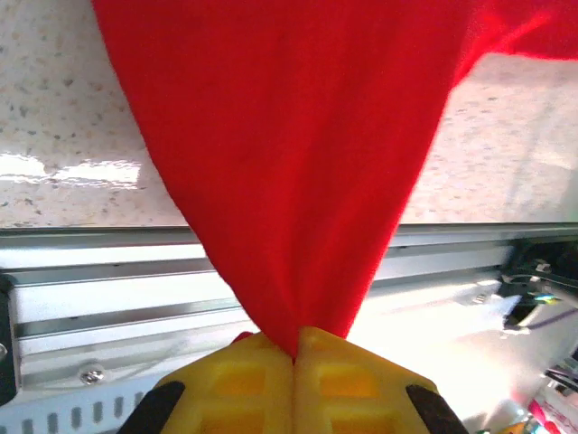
### Give the depth of the table seen at (72, 170) relative to the camera. Tell me briefly.
14.3 cm or so.

### Compare the depth of the spot at (390, 121) and the spot at (489, 351). Which is farther? Answer in a sentence.
It would be the spot at (489, 351).

### Quick one: the spot at (287, 139) or the spot at (508, 138), which is farther out from the camera? Tell me briefly.
The spot at (508, 138).

### I'd like to know the distance between the table seen at (72, 170) and the spot at (358, 99). Tell me briefly.
13.3 cm

### Depth estimate for the spot at (358, 99), please. Answer in a sentence.
That's 17.5 cm.

### Taking depth into account, what's the distance between the spot at (55, 169) and the spot at (508, 138)? Answer in a sentence.
My estimate is 29.8 cm.

### Next, the distance between the spot at (287, 139) and the spot at (286, 348). Answer in a sentence.
It comes to 11.1 cm.

### Say the depth of the spot at (55, 169). Tell me briefly.
14.0 cm or so.

